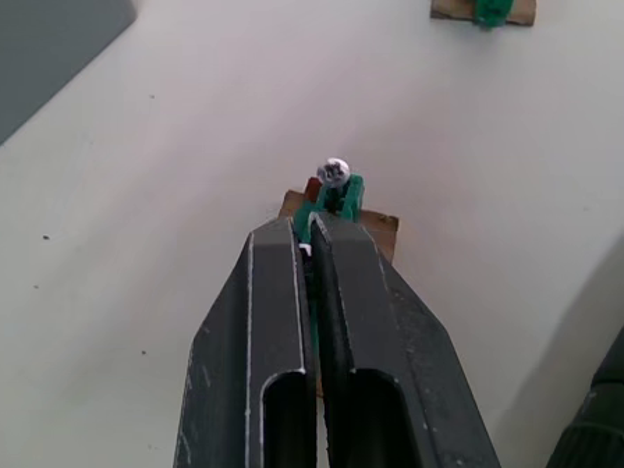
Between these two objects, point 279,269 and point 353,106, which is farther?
point 353,106

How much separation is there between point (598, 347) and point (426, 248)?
0.040 metres

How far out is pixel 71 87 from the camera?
0.501 feet

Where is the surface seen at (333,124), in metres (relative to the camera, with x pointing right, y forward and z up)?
(0.006, 0.142, 0.028)

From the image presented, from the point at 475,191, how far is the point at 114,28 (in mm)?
110

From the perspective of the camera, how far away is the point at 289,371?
0.210 feet

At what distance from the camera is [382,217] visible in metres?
0.120

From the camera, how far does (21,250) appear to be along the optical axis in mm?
134

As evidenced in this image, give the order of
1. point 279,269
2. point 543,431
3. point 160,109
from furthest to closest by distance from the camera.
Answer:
point 160,109 > point 543,431 > point 279,269

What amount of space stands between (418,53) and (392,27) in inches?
0.47

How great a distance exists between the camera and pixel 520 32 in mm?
150

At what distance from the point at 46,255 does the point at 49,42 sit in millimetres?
57

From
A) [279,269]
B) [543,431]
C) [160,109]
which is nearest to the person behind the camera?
[279,269]

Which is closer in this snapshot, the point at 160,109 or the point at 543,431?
the point at 543,431

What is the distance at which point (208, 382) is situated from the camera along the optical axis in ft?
0.212

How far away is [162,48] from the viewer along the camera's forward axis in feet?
0.510

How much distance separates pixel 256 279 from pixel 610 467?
6.3 centimetres

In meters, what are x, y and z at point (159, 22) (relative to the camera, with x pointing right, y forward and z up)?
(-0.046, 0.159, 0.064)

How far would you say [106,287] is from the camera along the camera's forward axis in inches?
5.08

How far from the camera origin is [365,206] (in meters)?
0.131

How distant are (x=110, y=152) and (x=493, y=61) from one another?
0.348 ft

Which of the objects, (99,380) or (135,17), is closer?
(99,380)

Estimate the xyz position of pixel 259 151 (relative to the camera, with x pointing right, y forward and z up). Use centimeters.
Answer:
(-1.4, 14.0, 2.1)
